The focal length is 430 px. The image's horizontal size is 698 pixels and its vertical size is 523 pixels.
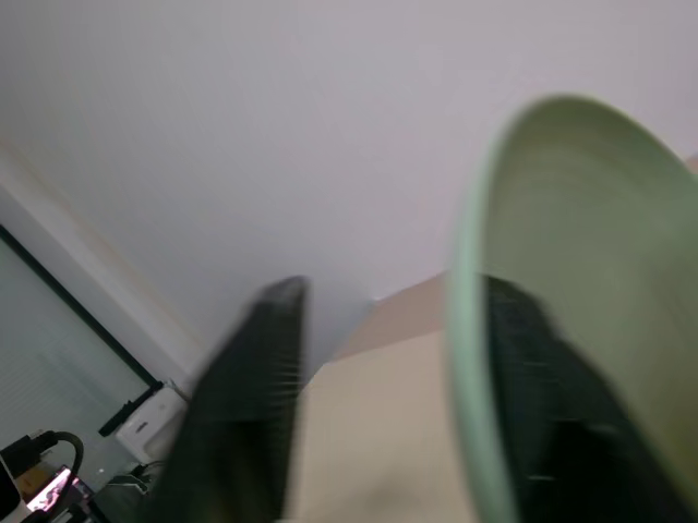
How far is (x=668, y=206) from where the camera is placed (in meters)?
0.168

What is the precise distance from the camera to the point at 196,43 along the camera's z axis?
806 millimetres

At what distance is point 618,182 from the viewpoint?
6.49 inches

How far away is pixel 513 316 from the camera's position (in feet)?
0.242

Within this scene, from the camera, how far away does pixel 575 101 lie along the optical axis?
5.38 inches

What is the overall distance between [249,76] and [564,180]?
0.754m

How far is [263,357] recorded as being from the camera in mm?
72

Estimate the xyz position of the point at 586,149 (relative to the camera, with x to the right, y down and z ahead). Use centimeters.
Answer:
(8.8, -4.0, 15.4)

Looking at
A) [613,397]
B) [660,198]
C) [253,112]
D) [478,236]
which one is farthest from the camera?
[253,112]

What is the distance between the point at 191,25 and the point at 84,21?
0.312 meters

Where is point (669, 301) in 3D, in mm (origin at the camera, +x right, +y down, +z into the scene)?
(129, 16, 167)

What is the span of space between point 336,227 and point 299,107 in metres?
0.244

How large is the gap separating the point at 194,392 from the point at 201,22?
877 mm

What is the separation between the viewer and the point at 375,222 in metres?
0.825

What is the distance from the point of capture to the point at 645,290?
0.552ft

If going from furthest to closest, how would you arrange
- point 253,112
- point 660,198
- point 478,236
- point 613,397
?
point 253,112, point 660,198, point 478,236, point 613,397

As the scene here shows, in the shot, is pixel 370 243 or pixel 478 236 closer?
pixel 478 236

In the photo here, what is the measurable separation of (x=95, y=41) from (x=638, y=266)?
112.3cm

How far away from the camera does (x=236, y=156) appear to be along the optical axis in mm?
915

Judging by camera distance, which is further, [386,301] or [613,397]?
[386,301]

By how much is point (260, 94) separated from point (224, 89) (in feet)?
0.281

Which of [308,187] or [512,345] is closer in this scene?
[512,345]

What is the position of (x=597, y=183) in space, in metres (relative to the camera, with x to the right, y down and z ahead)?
(0.097, -0.029, 0.162)
